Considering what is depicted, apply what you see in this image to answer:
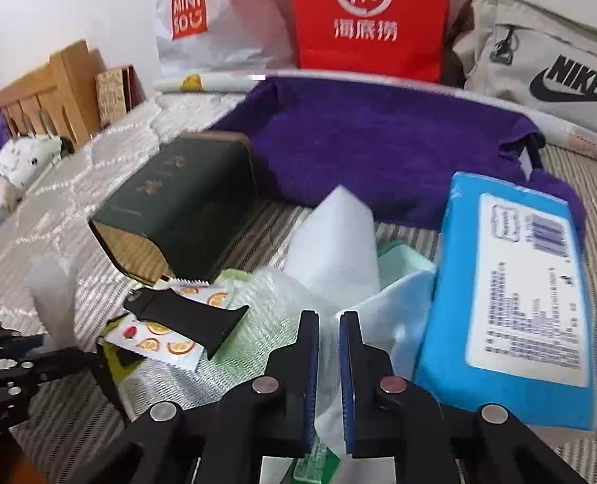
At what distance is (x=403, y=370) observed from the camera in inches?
5.22

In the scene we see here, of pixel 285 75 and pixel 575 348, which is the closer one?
pixel 575 348

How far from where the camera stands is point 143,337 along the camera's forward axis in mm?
154

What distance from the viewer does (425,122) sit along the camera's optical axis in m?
0.353

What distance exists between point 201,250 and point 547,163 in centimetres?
38.3

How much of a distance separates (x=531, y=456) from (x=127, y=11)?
3.271 feet

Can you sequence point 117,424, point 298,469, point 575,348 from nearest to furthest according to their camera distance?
point 575,348, point 298,469, point 117,424

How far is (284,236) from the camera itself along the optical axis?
0.834ft

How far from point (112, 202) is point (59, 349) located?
0.358 ft

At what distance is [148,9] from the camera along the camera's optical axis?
1.953 feet

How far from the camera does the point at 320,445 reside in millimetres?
142

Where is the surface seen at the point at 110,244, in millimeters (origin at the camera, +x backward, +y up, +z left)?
(-211, -2, 138)

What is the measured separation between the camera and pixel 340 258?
16.2cm

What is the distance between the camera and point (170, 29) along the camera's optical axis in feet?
1.479

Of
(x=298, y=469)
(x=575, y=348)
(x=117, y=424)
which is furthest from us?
(x=117, y=424)

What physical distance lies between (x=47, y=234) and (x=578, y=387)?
45.8cm

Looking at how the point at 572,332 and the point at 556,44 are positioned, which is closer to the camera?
the point at 572,332

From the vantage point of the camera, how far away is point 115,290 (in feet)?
0.756

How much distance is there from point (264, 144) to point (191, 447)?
0.318 meters

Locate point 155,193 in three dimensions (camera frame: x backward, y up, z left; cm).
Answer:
(-20.3, 3.2, 9.7)

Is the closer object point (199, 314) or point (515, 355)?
point (515, 355)

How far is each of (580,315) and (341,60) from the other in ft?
1.549

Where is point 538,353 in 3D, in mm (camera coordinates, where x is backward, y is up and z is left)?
(-105, -48, -100)
